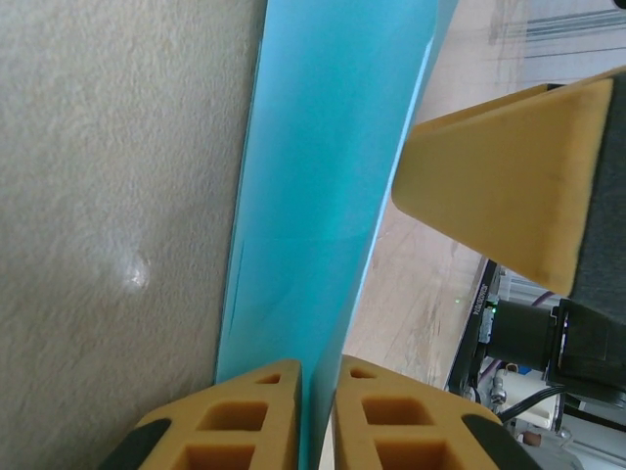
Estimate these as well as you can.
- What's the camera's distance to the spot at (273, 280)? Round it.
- roughly 9 cm
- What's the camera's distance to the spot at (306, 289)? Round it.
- roughly 9 cm
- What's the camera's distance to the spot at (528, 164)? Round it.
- roughly 6 cm
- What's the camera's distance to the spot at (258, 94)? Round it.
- roughly 8 cm
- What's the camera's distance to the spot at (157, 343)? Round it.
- roughly 7 cm
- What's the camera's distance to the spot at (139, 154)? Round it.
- roughly 6 cm
